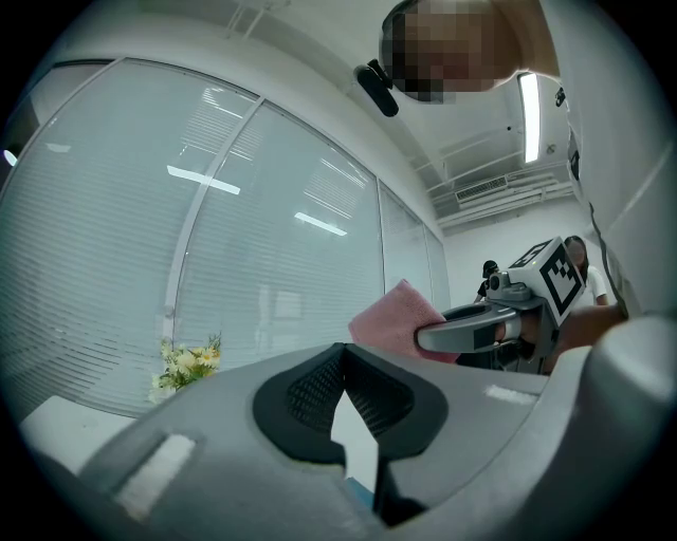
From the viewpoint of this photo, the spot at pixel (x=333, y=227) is 88 centimeters away.
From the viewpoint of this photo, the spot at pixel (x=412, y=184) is 208 centimeters away.
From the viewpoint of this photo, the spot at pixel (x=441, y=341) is 12 centimeters away.
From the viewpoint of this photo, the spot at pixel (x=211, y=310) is 43 centimeters away.
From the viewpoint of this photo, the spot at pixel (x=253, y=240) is 57 centimeters away.
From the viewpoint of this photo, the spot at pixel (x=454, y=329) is 11 centimeters away.
